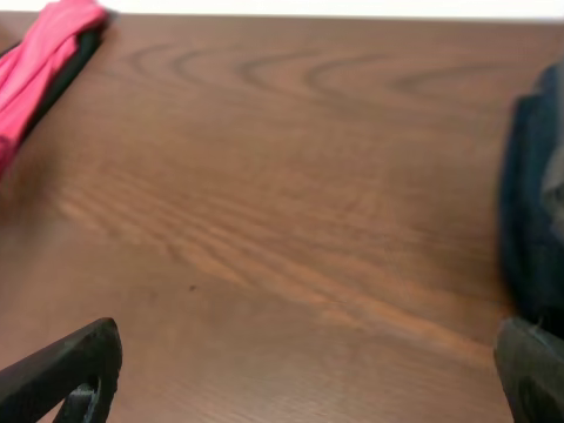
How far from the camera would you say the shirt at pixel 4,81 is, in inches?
Close to 23.5 in.

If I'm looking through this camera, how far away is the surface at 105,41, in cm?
61.0 cm.

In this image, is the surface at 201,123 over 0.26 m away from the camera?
yes

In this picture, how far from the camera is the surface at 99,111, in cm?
About 52.0 cm.

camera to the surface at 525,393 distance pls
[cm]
Maybe 7.8 cm.

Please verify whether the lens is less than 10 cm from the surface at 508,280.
no

